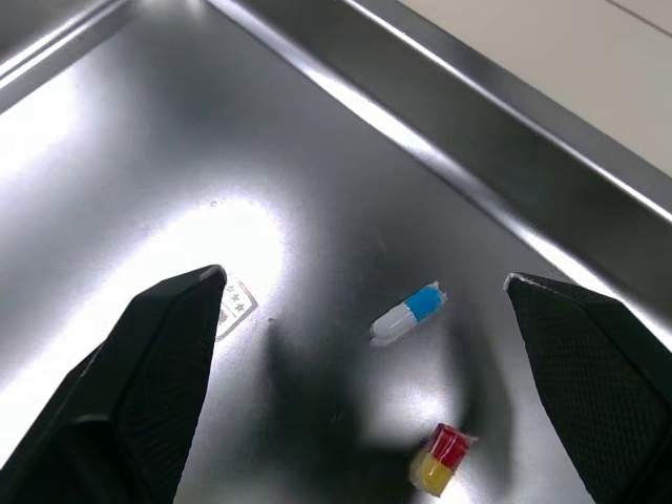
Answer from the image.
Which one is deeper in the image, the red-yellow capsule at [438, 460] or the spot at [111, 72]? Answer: The spot at [111, 72] is farther.
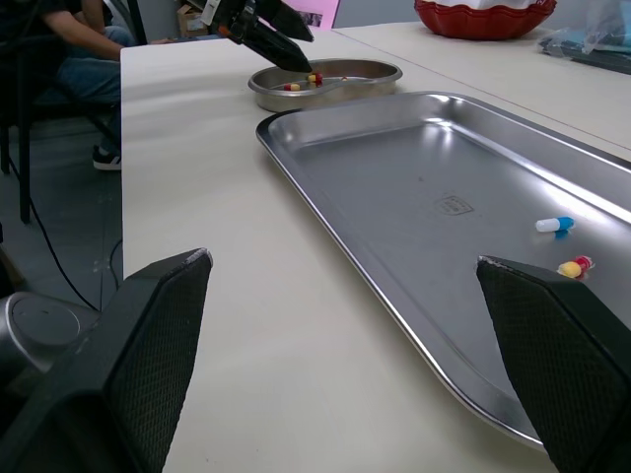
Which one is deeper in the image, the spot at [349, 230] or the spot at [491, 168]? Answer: The spot at [491, 168] is farther.
